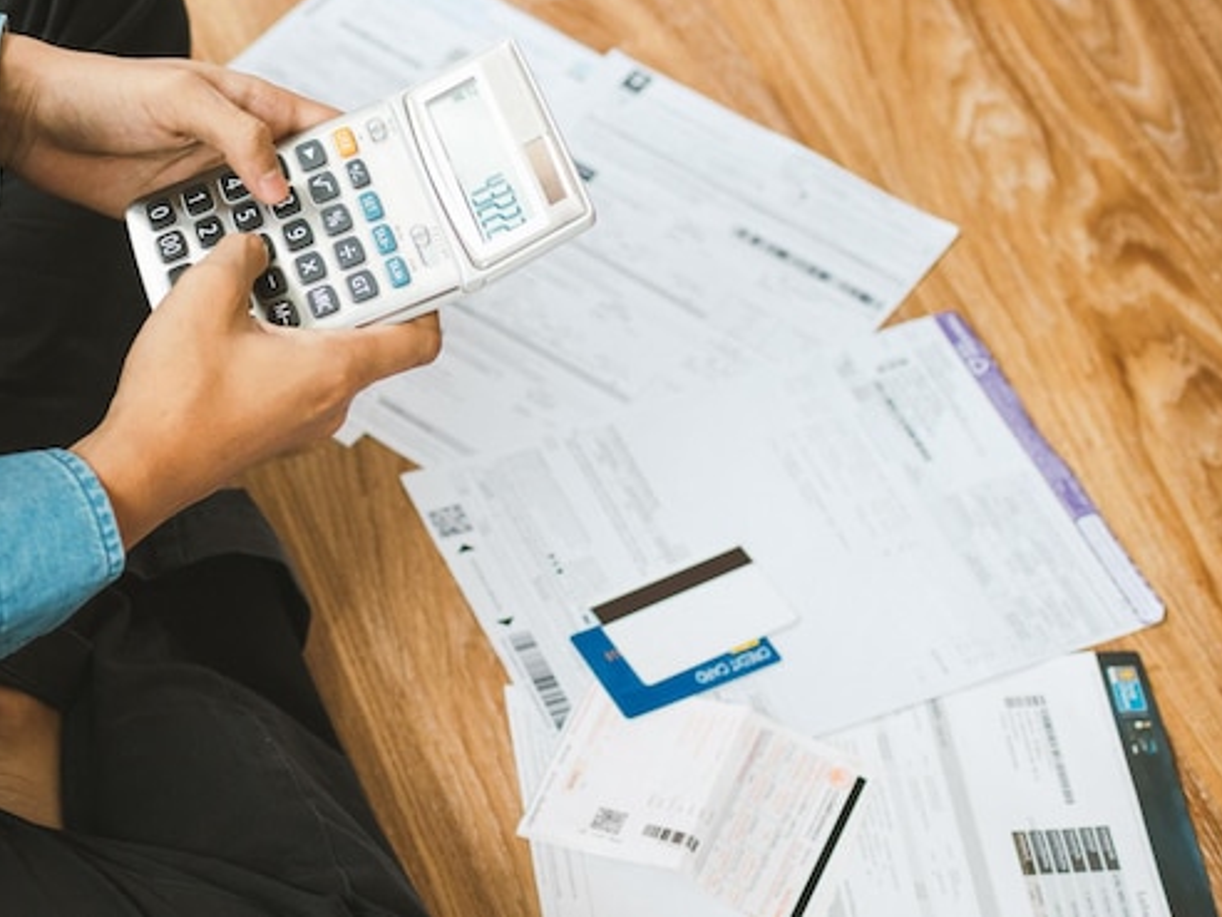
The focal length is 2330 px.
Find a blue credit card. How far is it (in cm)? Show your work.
Pixel: (671, 684)
Endpoints: (594, 674), (778, 659)
Span in pixels = sqrt((778 - 594)^2 + (674 - 659)^2) = 185 px
Real span ≈ 8.0 cm
Distance from the camera = focal length * real span / span in pixels = 2330 * 8.0 / 185 = 100.8 cm
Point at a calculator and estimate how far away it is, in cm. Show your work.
Pixel: (386, 205)
Endpoints: (142, 269), (565, 155)
Span in pixels = sqrt((565 - 142)^2 + (269 - 155)^2) = 438 px
Real span ≈ 17.1 cm
Distance from the camera = focal length * real span / span in pixels = 2330 * 17.1 / 438 = 91.0 cm
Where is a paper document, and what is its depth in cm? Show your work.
Pixel: (815, 518)
Endpoints: (428, 525), (1106, 533)
Span in pixels = sqrt((1106 - 428)^2 + (533 - 525)^2) = 678 px
Real span ≈ 30.5 cm
Distance from the camera = focal length * real span / span in pixels = 2330 * 30.5 / 678 = 104.8 cm
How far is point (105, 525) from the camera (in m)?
0.81
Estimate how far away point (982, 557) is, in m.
1.03
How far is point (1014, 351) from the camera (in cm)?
108.8
